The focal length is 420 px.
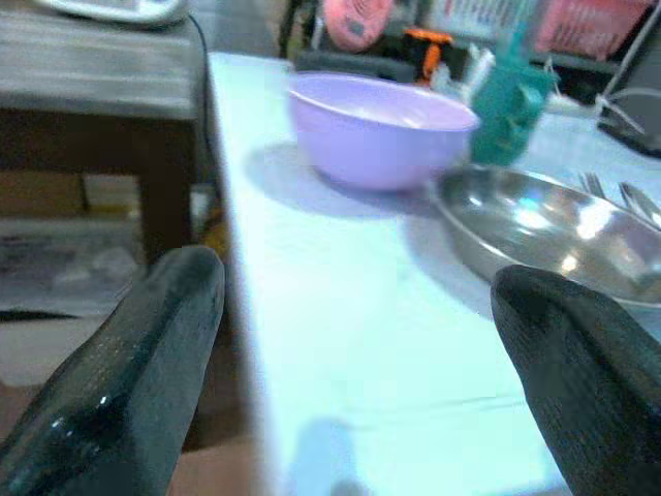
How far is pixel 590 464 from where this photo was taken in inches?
2.66

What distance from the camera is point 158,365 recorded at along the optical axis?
0.065 metres

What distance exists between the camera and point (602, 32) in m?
0.875

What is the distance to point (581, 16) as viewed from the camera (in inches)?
33.02

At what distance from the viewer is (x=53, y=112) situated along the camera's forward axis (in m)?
0.403

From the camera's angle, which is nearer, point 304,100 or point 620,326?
point 620,326

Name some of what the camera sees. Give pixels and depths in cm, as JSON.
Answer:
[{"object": "bowl", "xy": [376, 124], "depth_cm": 25.3}]

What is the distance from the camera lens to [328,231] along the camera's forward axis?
0.868 ft

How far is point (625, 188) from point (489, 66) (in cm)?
16.1

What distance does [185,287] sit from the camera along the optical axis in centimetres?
7.8

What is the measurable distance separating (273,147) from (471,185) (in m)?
0.173

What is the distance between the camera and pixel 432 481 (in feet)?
0.452

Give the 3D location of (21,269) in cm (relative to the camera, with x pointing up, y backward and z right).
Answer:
(-4.5, -82.2, -61.2)

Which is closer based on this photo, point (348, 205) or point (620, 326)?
point (620, 326)

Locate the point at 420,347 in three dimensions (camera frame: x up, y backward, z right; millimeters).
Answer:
(-46, -191, 39)

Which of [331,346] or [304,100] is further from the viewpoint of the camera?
[304,100]

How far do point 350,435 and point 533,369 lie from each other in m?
0.085

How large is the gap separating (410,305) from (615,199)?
30.7cm
